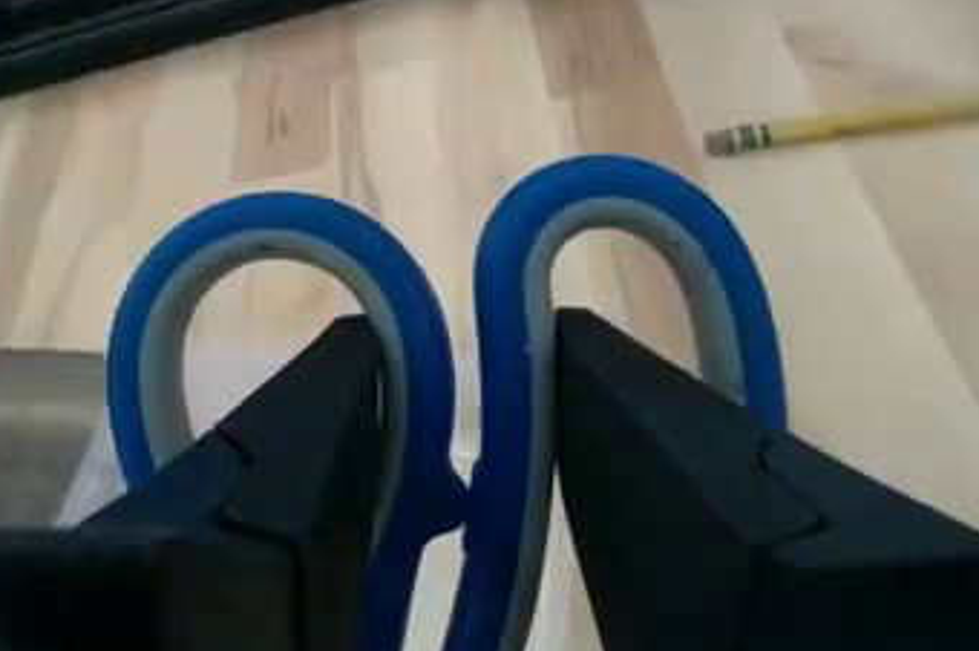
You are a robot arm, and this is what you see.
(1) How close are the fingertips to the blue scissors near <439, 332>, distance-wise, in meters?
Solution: Roughly 0.013 m.
